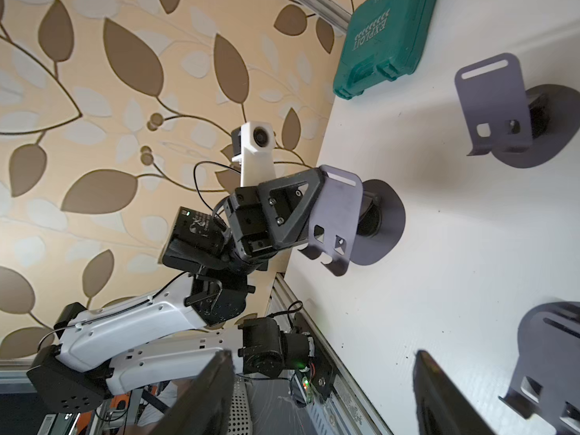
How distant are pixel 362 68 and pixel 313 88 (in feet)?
0.803

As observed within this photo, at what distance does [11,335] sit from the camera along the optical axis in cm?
69.6

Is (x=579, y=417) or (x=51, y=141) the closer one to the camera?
(x=579, y=417)

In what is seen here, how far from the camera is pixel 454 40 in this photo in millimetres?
374

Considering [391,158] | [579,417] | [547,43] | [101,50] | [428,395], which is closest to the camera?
[428,395]

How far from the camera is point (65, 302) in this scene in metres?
0.713

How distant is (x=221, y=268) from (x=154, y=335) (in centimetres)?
15.1

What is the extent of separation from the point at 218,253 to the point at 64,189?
52.3cm

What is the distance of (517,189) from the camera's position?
250mm

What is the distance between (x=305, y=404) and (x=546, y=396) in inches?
16.64

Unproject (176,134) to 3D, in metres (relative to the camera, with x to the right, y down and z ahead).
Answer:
(-0.277, -0.193, 0.702)

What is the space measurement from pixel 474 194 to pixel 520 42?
173 mm

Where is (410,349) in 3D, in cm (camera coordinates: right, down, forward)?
(16.2, 16.5, 33.4)

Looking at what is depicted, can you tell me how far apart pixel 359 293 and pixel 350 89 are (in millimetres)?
421

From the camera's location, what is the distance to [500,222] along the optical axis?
26.0cm

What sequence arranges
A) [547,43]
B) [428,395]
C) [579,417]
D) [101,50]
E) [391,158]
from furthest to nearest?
1. [101,50]
2. [391,158]
3. [547,43]
4. [579,417]
5. [428,395]

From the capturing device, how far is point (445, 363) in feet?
0.935

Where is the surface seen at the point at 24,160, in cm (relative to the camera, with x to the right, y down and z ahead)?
(-55.7, -11.3, 63.8)

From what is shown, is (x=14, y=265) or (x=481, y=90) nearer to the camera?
(x=481, y=90)

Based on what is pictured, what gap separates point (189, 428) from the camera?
0.231ft

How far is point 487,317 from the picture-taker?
0.253 meters

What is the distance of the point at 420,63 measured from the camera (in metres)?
0.436
